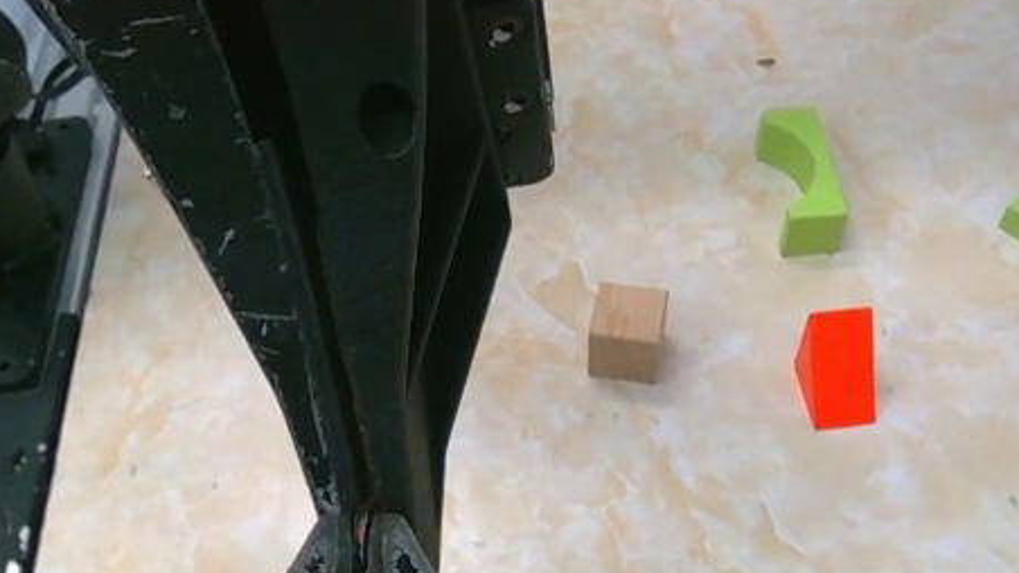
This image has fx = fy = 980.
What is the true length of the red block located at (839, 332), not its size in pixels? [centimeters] about 4.8 cm
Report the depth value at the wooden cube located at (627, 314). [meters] about 0.413 m
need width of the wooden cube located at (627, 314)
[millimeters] about 31 mm
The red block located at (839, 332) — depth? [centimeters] about 39.4 cm
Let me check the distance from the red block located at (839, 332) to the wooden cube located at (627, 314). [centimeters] about 8.4 cm
